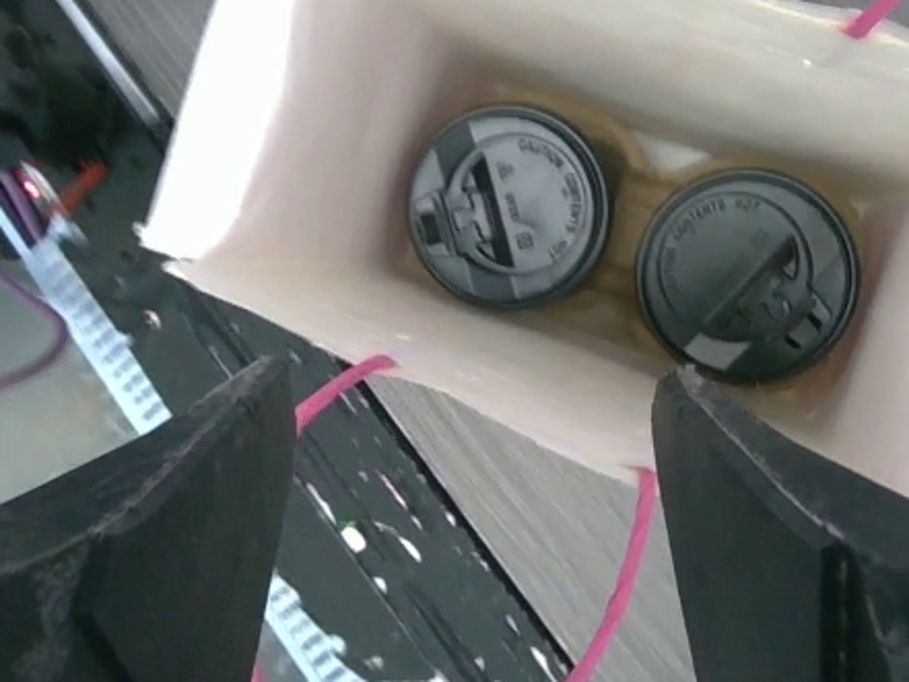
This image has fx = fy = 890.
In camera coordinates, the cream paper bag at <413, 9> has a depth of 32 centimetres.
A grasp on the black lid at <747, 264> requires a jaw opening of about 9 centimetres.
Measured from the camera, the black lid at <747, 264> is 36 centimetres away.
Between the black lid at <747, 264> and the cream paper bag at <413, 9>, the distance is 17 centimetres.
